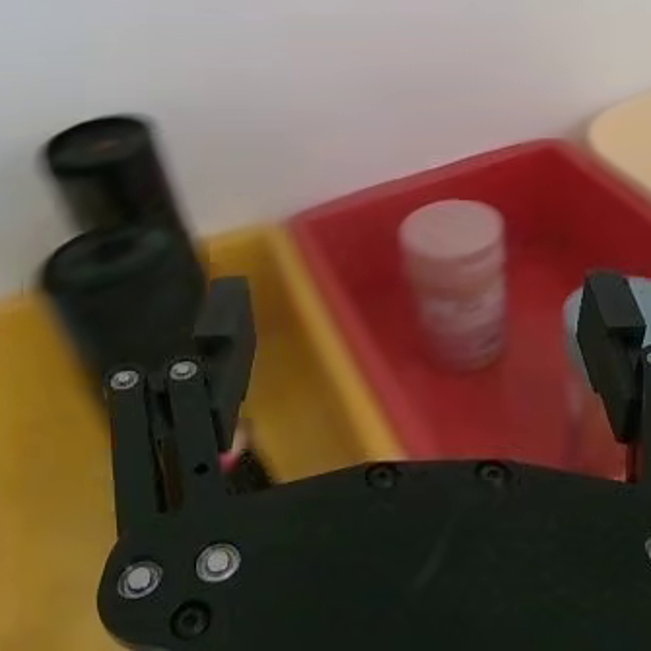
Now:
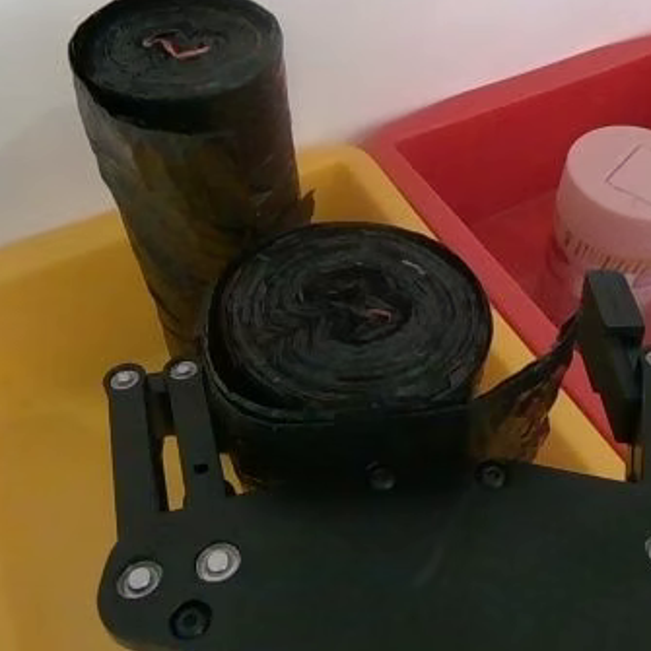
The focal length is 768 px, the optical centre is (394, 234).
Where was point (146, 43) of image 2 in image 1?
[82, 145]
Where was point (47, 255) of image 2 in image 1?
hidden
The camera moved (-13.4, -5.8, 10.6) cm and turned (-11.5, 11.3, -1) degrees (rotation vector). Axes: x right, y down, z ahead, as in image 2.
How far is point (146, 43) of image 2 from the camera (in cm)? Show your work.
Match in image 1: (82, 145)
Lens distortion: small
Corrected for the turn = (82, 145) rotated by (11.5, -11.3, 1) degrees = (-131, -46)
Disparity in x = -131 - 146 = -277 px
Pixels from centre = -131 - 394 = -525 px
Depth = (focal length × move right - pixels from centre × move ahead) / disparity = (768 × (-13.4) - (-525) × 10.6) / (-277) = (-10291.2 - (-5565)) / (-277) = -4726.2 / (-277) = 17.1 cm
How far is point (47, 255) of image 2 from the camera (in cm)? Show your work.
Match in image 1: hidden, so can't triangulate
Depth by eye ≈ 24.2 cm
